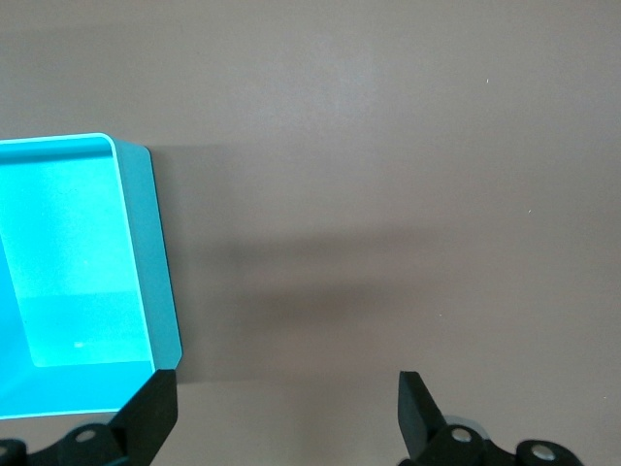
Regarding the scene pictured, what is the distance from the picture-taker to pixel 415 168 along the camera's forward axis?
484 mm

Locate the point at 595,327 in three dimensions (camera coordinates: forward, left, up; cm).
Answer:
(52.8, -40.0, -12.8)

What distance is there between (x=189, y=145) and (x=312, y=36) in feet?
0.667

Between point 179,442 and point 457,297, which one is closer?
point 457,297

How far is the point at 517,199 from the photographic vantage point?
0.491 meters

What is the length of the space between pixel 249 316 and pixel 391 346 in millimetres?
206

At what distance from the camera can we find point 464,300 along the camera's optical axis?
52.2 cm

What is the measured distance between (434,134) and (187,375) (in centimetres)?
47.9

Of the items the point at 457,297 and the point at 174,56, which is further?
the point at 457,297

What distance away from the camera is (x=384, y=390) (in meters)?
0.552

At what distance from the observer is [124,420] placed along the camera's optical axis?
0.114 metres

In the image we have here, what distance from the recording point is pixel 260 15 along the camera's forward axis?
44.8 centimetres

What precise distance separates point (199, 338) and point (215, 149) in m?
0.266

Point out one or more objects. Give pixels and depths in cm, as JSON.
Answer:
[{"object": "tray", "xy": [69, 262], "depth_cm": 51.4}]

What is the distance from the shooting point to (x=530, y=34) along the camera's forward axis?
45.0 centimetres

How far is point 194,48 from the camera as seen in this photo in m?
0.456

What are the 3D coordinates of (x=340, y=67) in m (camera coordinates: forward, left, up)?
(0.459, -0.033, 0.208)

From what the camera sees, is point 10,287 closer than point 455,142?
No
